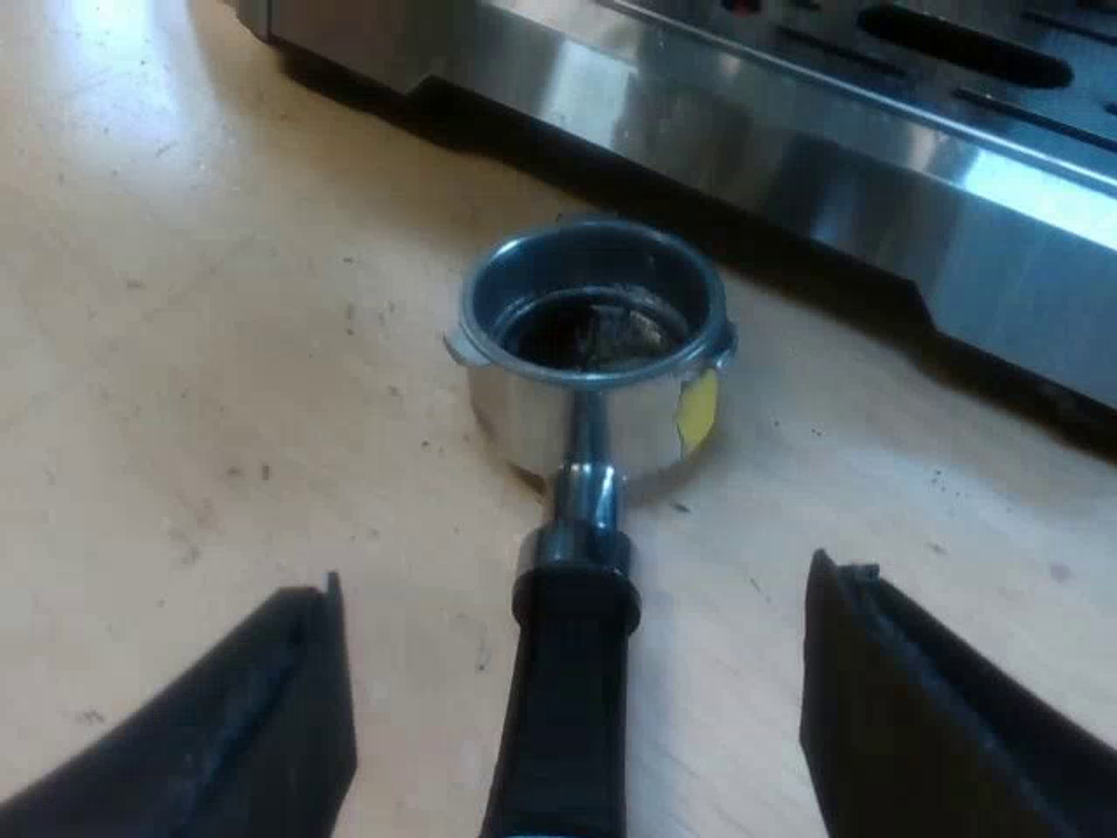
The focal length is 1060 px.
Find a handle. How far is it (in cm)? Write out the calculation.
Location: (561, 767)
Edge pixels: (508, 700), (623, 707)
Size in the image = √((623 - 508)² + (707 - 700)²) = 115 px
Physical size ≈ 2.0 cm
Distance from the camera = focal length · physical size / size in the image = 1060 · 2.0 / 115 = 18.4 cm
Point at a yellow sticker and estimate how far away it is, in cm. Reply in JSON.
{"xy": [695, 414], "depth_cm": 23.0}
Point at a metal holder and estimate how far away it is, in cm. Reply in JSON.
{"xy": [596, 339], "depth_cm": 25.3}
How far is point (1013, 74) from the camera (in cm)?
27.1
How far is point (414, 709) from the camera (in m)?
0.211
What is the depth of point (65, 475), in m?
0.247
